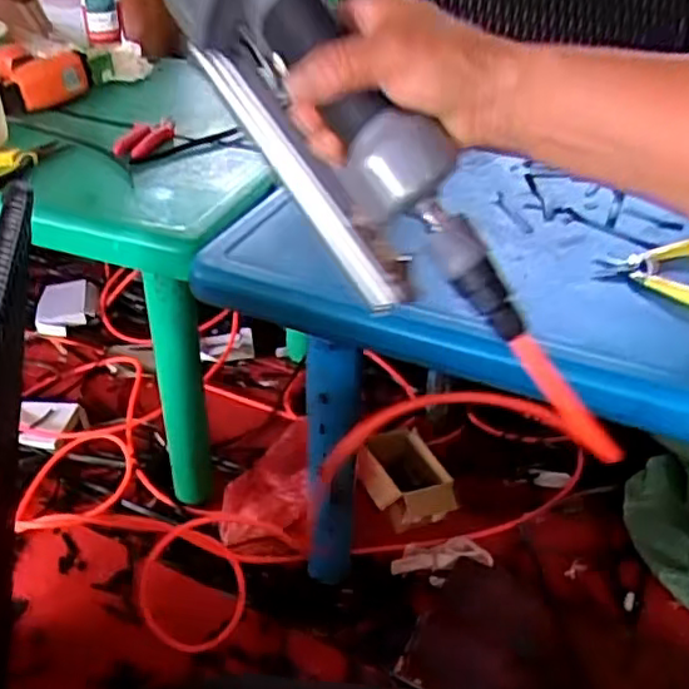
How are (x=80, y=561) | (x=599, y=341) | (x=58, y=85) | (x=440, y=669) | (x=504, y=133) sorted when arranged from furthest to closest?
(x=58, y=85), (x=80, y=561), (x=440, y=669), (x=599, y=341), (x=504, y=133)

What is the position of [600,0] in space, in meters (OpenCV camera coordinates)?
(0.464, -0.635, 1.615)

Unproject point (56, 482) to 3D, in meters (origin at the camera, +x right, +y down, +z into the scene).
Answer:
(-0.481, 0.231, 1.118)

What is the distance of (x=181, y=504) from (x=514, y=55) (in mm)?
857

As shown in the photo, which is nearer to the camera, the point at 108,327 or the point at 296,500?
the point at 296,500

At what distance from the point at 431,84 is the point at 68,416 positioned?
1.00 m

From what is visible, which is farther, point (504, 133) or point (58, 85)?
point (58, 85)

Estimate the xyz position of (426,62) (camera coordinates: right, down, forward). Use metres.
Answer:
(0.032, -0.125, 0.368)

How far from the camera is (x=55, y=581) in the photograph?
945 mm

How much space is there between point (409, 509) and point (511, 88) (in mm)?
741

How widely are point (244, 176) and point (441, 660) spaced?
641mm

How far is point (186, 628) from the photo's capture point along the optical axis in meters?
0.90

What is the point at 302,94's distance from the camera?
0.39 m

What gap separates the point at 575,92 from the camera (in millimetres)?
391

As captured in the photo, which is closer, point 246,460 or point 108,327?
point 246,460

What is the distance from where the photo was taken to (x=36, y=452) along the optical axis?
1158mm

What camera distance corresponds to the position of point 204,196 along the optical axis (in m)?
0.84

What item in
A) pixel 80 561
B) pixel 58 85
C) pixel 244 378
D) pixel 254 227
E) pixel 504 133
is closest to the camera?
pixel 504 133

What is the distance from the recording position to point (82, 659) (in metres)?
0.84

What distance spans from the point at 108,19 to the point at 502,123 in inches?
44.64

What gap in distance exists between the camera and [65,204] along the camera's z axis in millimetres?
809

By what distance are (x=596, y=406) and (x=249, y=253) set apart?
334mm

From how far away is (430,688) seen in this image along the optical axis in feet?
2.80
